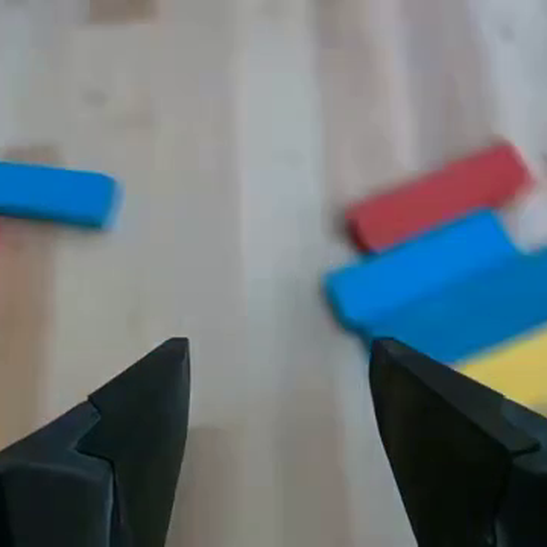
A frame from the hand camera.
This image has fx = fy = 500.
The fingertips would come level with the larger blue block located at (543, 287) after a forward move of 0.083 metres.
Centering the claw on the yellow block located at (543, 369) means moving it 0.107 metres right and 0.043 metres down.
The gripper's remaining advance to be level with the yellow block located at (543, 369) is 0.065 metres.
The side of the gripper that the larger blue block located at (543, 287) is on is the right.
